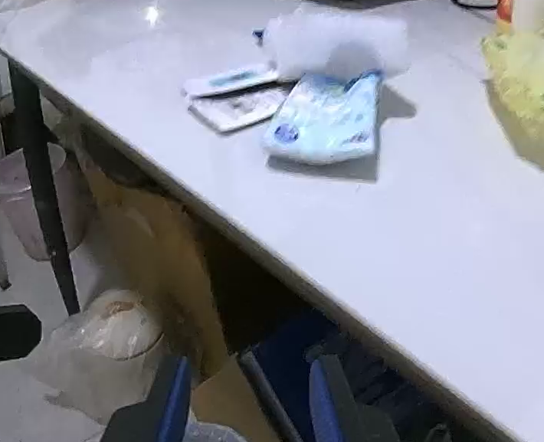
Give the depth of the surface at (x=266, y=279) relative to the camera. Give it in cm. A rough figure will do.
About 75cm
What's the distance to the surface at (x=509, y=368) from the camera position (cm)? A rough figure will do.
About 13cm
Find the depth of the surface at (x=473, y=4). Give it in cm. A rough figure will do.
About 48cm
What's the camera's distance to the surface at (x=508, y=160) (cm)? A rough figure will do.
About 22cm
From this vantage point, how far off is the surface at (x=401, y=99) (cm)? A rough figure will do.
About 27cm
How far does the camera sit from the surface at (x=453, y=51) (cm)? A rough figure will do.
About 34cm
